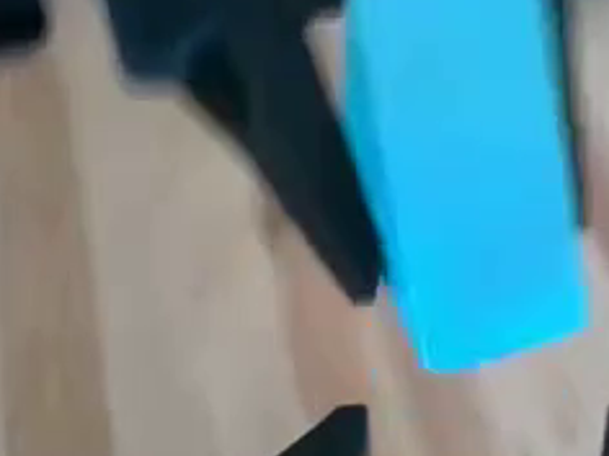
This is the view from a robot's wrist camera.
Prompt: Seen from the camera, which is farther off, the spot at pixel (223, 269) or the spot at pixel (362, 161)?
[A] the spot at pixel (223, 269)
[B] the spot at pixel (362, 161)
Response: A

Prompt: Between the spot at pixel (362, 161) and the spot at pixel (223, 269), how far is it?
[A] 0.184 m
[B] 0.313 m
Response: B

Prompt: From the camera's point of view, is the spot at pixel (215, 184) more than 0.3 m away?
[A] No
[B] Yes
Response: B

